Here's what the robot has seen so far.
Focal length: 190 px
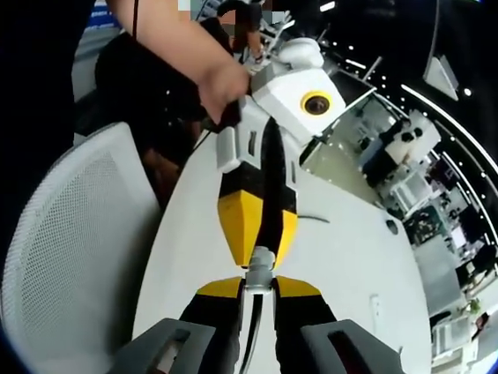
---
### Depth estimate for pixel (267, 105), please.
0.143 meters

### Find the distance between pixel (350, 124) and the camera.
4.235 meters

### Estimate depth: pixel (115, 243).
0.240 meters

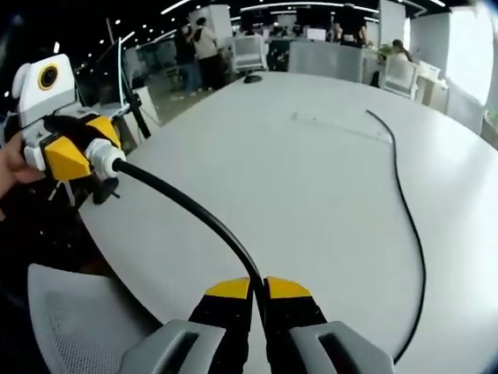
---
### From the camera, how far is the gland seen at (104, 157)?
0.085 meters

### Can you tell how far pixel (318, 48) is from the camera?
0.806 meters

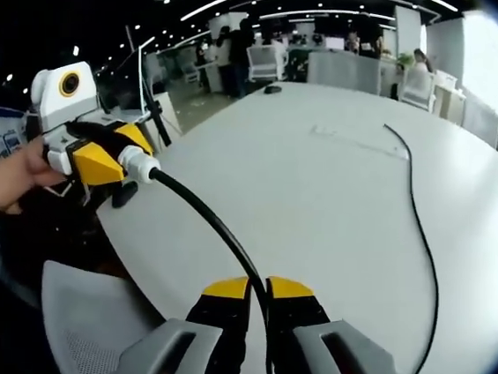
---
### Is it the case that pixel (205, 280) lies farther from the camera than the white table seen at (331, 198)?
no

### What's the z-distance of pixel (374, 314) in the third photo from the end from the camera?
0.352 meters

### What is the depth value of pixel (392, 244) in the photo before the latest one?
0.222 meters

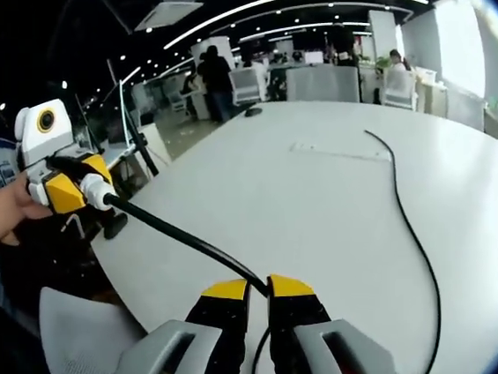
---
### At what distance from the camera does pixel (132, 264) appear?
0.332 meters

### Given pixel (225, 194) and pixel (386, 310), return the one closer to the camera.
pixel (386, 310)

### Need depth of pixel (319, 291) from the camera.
0.219 meters

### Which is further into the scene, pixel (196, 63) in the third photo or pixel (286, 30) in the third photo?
pixel (196, 63) in the third photo

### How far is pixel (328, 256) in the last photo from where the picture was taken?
0.258 meters

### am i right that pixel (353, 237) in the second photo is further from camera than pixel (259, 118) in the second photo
no

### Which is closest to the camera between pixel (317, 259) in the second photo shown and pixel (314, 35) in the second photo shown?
pixel (317, 259) in the second photo shown

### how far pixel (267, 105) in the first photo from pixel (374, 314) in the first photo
0.599 meters

